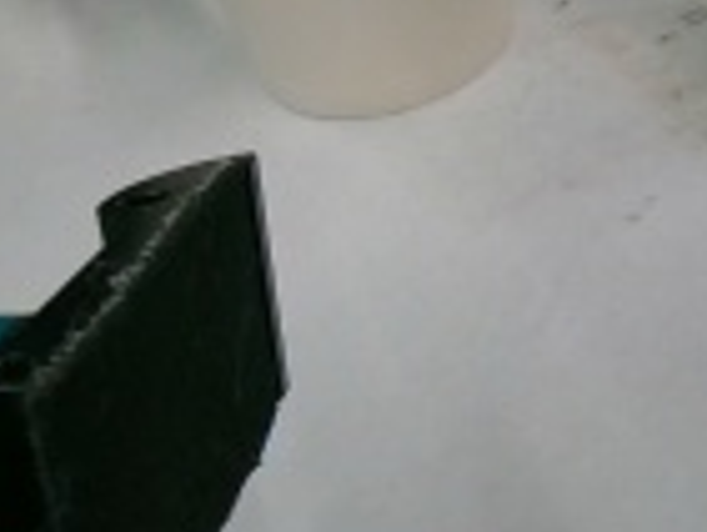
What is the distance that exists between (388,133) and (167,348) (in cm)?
12.7

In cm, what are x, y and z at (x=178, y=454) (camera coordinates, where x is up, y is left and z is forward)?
(-1.5, 1.3, 9.1)

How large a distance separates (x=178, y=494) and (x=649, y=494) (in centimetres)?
7.0

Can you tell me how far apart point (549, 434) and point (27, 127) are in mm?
146

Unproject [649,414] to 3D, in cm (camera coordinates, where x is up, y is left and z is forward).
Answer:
(-2.1, -4.1, 14.6)

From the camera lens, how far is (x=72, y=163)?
0.768 ft

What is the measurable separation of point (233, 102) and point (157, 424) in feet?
0.503

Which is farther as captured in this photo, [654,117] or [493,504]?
[654,117]

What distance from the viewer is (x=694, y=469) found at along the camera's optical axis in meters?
0.138

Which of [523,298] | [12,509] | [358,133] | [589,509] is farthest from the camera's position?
[358,133]

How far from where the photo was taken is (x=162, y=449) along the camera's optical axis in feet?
0.292

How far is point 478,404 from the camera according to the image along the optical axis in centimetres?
15.7

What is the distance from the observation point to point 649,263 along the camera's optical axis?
16.6cm

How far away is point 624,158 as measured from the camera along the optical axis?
18.7 centimetres

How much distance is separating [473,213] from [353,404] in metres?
0.042

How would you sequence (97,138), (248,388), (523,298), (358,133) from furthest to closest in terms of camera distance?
1. (97,138)
2. (358,133)
3. (523,298)
4. (248,388)

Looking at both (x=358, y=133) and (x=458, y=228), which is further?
(x=358, y=133)

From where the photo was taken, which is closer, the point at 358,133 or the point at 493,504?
the point at 493,504

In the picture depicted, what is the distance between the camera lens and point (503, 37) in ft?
0.723

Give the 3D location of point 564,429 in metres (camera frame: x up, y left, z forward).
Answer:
(-0.023, -0.029, 0.149)

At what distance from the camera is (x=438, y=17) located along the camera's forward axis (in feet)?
0.679

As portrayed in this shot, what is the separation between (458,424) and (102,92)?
131mm

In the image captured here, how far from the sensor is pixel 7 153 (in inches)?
9.57
